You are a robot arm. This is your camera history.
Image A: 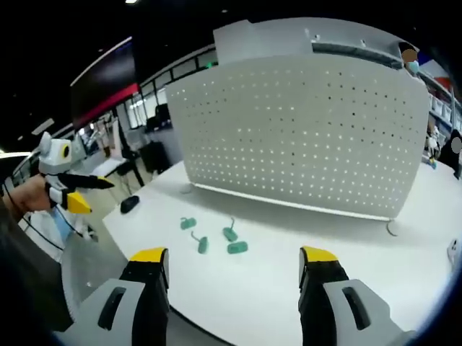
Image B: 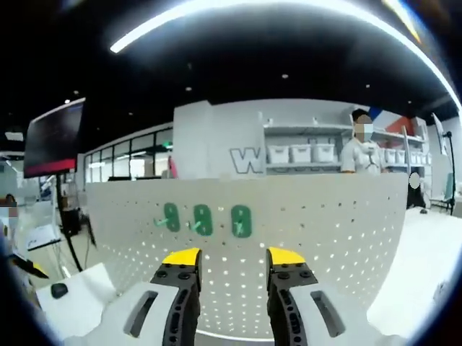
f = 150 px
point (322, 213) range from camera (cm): 16.9
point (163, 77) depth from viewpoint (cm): 186.7
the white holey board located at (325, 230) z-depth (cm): 16.8
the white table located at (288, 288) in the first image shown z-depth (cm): 21.1
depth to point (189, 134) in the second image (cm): 276.4
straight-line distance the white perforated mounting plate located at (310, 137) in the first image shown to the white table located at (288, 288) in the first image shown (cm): 30.0
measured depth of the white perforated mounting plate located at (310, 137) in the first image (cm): 28.2
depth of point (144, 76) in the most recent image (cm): 168.4
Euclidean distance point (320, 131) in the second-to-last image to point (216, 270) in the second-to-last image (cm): 35.5
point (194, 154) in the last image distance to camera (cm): 274.0
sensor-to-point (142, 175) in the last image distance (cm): 378.8
